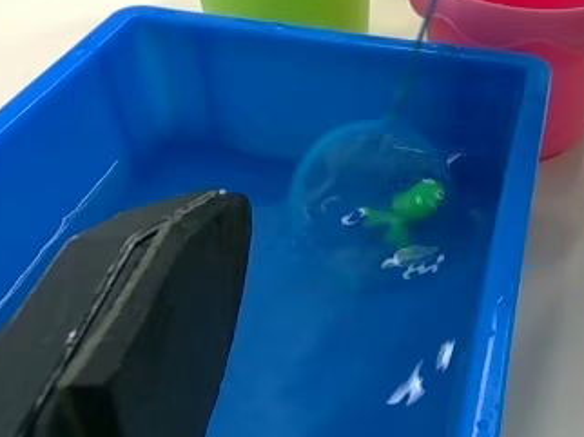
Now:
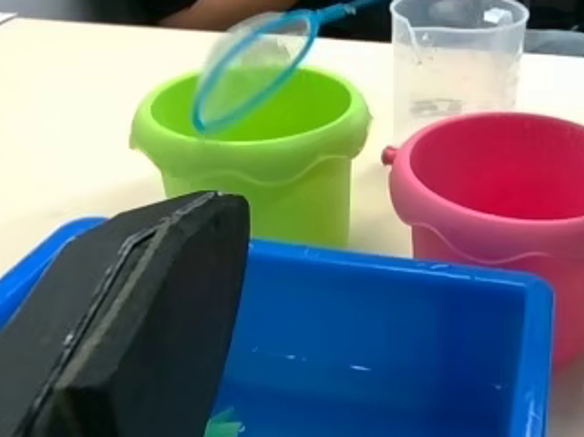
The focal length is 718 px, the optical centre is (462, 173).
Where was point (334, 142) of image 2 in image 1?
out of view
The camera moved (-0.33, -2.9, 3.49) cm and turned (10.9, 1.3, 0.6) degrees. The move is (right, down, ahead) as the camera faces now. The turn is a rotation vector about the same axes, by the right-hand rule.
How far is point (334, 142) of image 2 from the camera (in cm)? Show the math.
In image 1: out of view, so can't triangulate
Depth ≈ 32.8 cm
